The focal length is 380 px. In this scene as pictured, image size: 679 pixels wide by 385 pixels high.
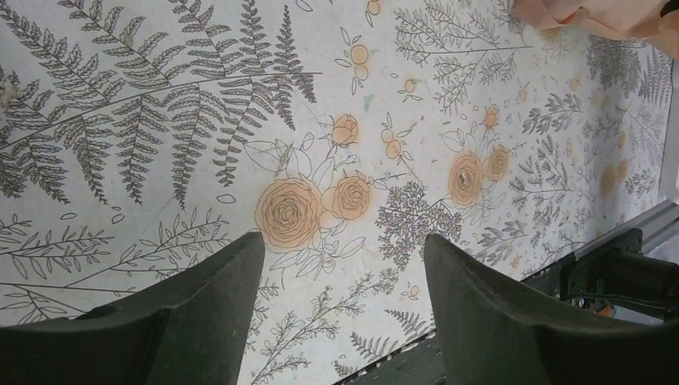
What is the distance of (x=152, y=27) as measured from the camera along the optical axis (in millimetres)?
160

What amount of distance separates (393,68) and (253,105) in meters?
0.095

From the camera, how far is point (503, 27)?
289mm

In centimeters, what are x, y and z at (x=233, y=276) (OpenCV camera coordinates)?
(-3.1, 2.4, 11.2)

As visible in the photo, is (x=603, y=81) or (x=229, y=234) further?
(x=603, y=81)

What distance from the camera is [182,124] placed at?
0.171 meters

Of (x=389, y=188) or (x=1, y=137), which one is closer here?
(x=1, y=137)

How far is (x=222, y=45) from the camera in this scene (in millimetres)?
176

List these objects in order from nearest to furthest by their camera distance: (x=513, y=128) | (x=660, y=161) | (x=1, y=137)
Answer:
(x=1, y=137), (x=513, y=128), (x=660, y=161)

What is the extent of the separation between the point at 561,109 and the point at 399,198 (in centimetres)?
21.6

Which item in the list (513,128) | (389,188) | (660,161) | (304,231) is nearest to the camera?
(304,231)

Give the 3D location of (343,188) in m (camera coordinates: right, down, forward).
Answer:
(0.003, -0.003, 0.224)

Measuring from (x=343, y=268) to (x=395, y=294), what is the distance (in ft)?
0.168

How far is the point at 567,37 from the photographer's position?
1.130 ft

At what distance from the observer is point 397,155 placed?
0.244m

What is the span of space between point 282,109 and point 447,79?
12.8 centimetres

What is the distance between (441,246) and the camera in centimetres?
12.6

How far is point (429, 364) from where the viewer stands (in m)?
0.288

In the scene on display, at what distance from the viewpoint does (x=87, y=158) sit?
0.153 meters

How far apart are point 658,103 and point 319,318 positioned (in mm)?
549

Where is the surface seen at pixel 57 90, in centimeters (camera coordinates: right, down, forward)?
(-10.6, -3.8, 14.5)

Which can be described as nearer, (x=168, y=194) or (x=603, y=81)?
(x=168, y=194)

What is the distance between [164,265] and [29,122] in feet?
0.246
